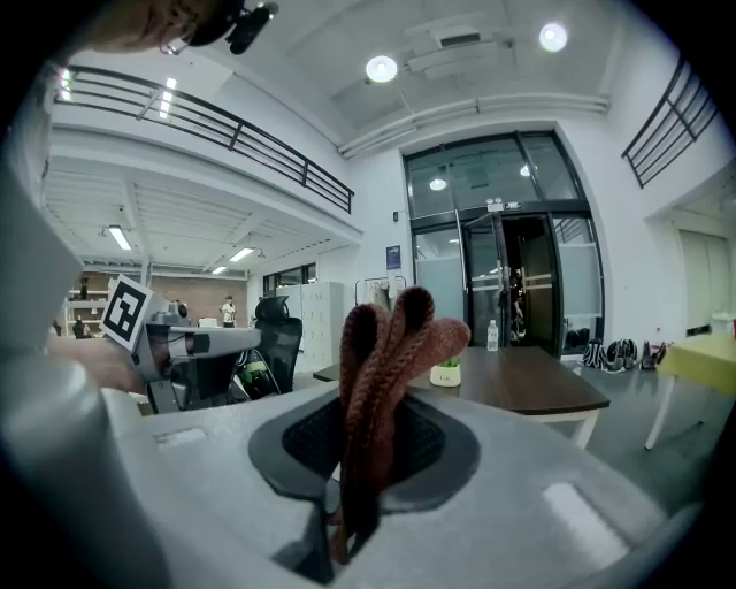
viewer distance to the surface at x=404, y=206: 3.0m
the surface at x=368, y=268 range from camera: 3.3m
the surface at x=489, y=242/the surface at x=407, y=160 closer to camera: the surface at x=489, y=242
3D dist the surface at x=473, y=311 to the surface at x=404, y=206: 2.2m
